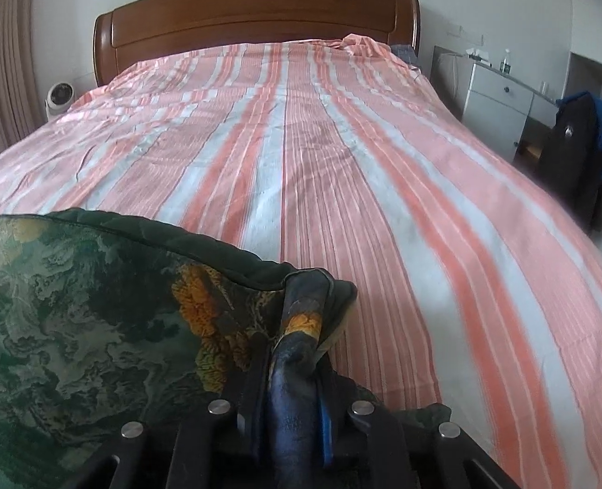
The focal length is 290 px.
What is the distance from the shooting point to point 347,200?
0.26 metres

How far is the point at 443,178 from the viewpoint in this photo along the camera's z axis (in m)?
0.30

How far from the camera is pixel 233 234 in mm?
215

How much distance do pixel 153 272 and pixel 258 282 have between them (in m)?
0.05

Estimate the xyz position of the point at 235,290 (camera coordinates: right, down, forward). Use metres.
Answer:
(-0.030, 0.021, 0.126)

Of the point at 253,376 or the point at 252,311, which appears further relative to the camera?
the point at 252,311

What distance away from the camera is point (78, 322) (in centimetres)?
10.0

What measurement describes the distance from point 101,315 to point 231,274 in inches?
2.71

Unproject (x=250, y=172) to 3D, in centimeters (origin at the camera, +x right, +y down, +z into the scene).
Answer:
(-5.3, -7.8, 29.3)

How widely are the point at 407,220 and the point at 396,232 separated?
0.02m

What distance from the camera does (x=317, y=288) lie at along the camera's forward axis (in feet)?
0.40

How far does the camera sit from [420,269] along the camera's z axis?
0.619 feet

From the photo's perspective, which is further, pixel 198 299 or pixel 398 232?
pixel 398 232

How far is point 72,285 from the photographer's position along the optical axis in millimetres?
110

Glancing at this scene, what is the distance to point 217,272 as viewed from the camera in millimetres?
128

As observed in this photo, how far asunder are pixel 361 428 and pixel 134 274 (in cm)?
11.7

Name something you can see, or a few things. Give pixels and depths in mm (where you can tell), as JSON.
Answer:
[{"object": "brown wooden headboard", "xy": [257, 12]}, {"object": "white cabinet", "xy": [498, 99], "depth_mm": 999}]

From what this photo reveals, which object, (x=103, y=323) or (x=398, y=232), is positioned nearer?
(x=103, y=323)
